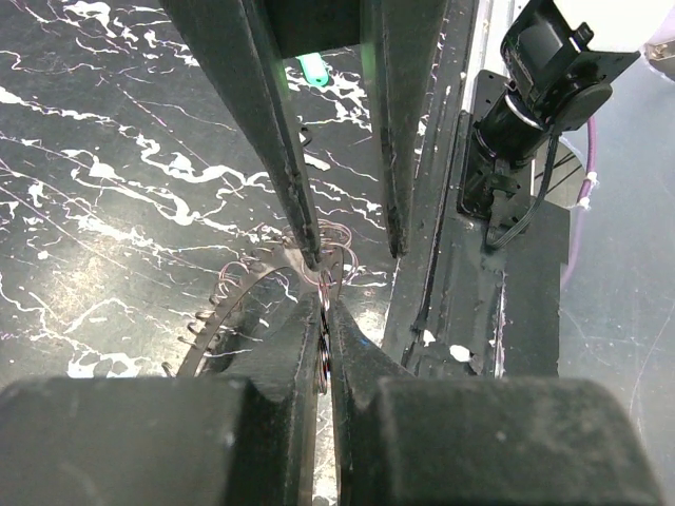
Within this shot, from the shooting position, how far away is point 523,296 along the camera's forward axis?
0.36m

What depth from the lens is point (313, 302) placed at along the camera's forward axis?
0.14 meters

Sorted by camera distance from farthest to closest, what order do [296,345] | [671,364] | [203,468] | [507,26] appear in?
[507,26]
[671,364]
[296,345]
[203,468]

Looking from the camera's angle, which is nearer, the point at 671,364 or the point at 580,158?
the point at 671,364

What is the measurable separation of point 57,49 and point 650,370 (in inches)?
23.72

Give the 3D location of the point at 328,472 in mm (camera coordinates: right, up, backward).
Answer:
(-1, -145, -275)

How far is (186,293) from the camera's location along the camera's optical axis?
305 millimetres

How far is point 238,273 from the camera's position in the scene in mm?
319

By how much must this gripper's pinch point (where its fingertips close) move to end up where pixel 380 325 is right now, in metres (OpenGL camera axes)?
(0.042, -0.036, -0.177)

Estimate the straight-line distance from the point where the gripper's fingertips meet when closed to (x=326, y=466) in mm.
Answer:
177

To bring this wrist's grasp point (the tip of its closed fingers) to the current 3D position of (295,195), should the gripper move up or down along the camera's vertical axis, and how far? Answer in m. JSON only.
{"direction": "up", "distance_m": 0.035}

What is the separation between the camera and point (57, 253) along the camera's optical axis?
0.30 m

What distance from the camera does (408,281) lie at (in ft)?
1.15

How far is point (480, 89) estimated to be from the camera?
0.45 m

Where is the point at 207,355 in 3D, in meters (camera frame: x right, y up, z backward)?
(-0.086, -0.070, -0.291)

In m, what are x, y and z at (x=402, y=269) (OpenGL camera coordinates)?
(0.062, -0.011, -0.353)

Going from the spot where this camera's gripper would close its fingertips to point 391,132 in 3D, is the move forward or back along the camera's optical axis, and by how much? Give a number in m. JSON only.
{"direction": "back", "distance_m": 0.042}

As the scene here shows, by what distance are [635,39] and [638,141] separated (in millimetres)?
253

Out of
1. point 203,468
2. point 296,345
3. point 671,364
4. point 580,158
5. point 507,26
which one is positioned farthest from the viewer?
point 507,26

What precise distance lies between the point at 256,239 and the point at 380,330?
122 mm

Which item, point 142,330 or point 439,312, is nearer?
point 142,330

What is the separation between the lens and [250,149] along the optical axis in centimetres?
36.8

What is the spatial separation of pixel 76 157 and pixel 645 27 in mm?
429

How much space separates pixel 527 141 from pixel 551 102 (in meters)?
0.06

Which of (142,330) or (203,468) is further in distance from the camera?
(142,330)

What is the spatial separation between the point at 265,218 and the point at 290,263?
45 millimetres

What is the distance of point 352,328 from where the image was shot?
0.358ft
